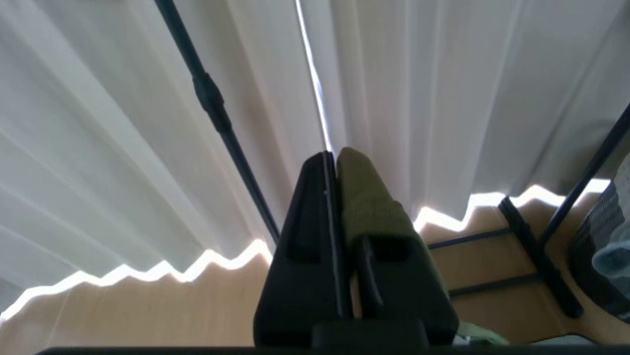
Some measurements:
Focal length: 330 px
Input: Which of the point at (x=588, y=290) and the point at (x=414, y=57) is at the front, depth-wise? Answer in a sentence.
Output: That's the point at (x=414, y=57).
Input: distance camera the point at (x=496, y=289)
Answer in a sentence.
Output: Its depth is about 40.2 inches.
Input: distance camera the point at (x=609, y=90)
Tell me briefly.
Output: Estimated at 32.5 inches.
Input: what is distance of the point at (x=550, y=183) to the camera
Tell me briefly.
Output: 44.1 inches.
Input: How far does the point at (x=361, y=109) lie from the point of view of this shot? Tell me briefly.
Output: Roughly 30.9 inches from the viewpoint.
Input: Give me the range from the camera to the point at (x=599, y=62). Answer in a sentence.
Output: The depth is 30.0 inches.
